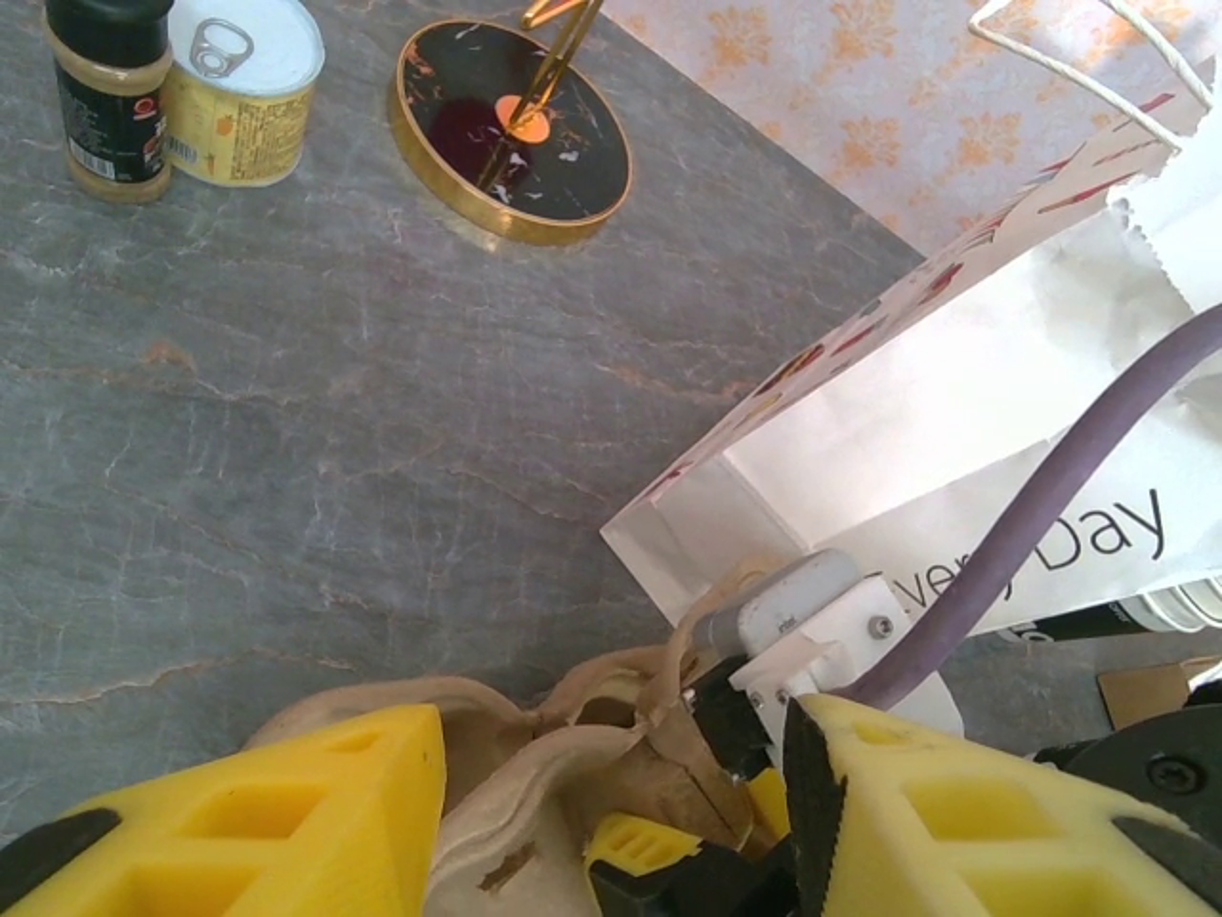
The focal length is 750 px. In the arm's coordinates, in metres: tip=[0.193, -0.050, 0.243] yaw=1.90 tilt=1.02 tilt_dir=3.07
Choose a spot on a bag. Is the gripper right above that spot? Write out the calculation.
Bag: pixel (888, 444)
Going straight down, the gripper lands at: (284, 795)
Gap right in the image ≈ 0.136 m
Gap up in the image ≈ 0.099 m
Image right, in the arm's axes = (cos(yaw), sin(yaw)) = (cos(1.90), sin(1.90)) = (-0.323, 0.946)
Image up, in the arm's axes = (-sin(yaw), cos(yaw)) = (-0.946, -0.323)
Move = gap right × image right + gap up × image up = 0.136 × (-0.323, 0.946) + 0.099 × (-0.946, -0.323) = (-0.138, 0.097) m
New position = tip + move = (0.193, -0.050) + (-0.138, 0.097) = (0.055, 0.047) m
Distance to move = √((-0.138)² + 0.097²) = 0.169 m
Lined up (within 0.02 m)? 0.169 ≥ 0.02, so no
